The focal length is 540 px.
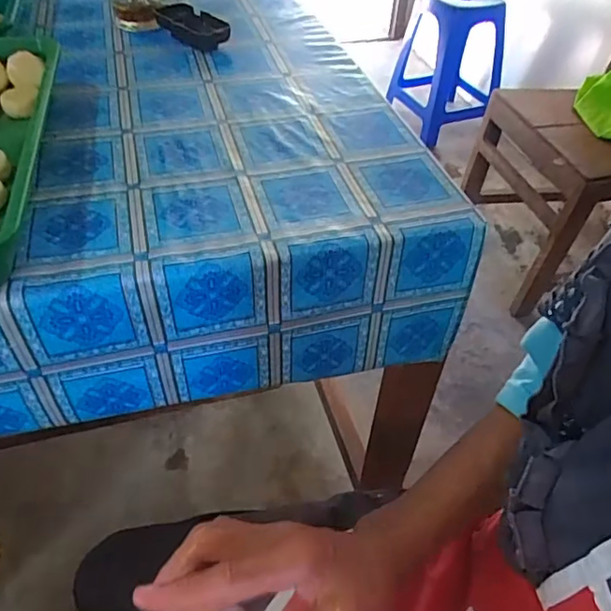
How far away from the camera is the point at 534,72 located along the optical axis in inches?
74.21

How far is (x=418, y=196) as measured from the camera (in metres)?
0.479

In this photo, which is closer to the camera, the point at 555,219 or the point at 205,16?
the point at 205,16

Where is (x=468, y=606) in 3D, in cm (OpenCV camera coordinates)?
(11.4, 21.1, 37.3)

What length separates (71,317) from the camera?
39.5cm

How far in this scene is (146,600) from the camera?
0.924 feet

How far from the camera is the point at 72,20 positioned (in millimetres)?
742

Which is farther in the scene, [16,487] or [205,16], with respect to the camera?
[16,487]

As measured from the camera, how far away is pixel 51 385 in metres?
0.438

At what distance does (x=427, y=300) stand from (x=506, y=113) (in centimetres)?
95.3

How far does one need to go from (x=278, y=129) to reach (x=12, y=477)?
862 millimetres

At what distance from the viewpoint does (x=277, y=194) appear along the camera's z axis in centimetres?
47.2

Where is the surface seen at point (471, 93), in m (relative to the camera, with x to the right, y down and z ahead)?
(0.631, -0.805, 2.037)

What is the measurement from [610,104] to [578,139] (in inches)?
5.36

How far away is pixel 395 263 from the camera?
451mm

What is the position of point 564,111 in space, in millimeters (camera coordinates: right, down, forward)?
(620, -463, 1278)

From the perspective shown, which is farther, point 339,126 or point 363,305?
point 339,126

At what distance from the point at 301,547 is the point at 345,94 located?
1.560 ft

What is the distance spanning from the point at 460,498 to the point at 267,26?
0.650 metres

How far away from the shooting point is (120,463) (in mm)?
1083

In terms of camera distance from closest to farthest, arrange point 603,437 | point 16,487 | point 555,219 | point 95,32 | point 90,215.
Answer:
1. point 603,437
2. point 90,215
3. point 95,32
4. point 16,487
5. point 555,219

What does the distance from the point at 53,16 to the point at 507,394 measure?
76.0cm

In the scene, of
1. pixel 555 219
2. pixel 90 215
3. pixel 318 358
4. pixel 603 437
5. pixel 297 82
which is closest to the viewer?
pixel 603 437
